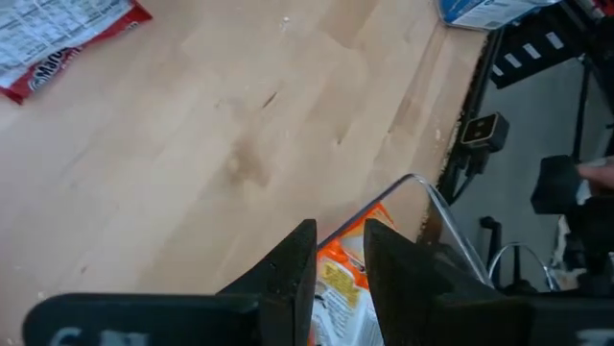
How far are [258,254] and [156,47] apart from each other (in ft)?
0.70

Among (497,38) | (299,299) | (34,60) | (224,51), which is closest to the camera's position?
(299,299)

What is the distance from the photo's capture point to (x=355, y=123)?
366mm

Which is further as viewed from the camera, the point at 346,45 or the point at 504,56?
the point at 504,56

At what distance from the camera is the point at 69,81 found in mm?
249

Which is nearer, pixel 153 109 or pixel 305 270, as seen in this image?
pixel 305 270

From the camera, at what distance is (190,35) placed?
0.980 feet

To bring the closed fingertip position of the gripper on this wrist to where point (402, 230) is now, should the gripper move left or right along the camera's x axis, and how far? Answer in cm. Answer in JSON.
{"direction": "right", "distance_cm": 10.0}

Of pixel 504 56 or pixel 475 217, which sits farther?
pixel 475 217

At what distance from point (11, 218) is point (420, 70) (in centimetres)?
45.9

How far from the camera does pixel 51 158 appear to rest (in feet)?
0.77

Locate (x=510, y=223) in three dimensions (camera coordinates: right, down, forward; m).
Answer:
(1.096, 0.258, 1.681)

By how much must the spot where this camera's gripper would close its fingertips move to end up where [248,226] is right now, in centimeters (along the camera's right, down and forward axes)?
(-6.7, 2.8, 18.1)

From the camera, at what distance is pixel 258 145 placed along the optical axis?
0.31 meters

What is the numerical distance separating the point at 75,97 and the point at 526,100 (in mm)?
2366

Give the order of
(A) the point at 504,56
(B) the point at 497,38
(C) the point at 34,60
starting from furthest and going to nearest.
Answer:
(A) the point at 504,56, (B) the point at 497,38, (C) the point at 34,60

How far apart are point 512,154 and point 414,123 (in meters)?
1.75

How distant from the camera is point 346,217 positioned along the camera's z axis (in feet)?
1.11

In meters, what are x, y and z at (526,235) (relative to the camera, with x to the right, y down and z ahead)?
(1.207, 0.333, 1.718)

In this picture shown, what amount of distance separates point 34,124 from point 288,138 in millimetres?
208

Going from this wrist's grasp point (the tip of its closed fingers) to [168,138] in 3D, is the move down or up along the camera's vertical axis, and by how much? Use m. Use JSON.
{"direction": "up", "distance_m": 0.052}

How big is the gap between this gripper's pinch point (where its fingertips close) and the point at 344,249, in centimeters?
14.8

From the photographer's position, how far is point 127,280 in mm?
242

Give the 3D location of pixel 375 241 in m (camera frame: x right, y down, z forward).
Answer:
(0.018, 0.018, 0.088)

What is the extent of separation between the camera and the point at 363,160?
361 millimetres

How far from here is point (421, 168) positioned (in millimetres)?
400

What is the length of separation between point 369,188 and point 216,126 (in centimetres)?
18.1
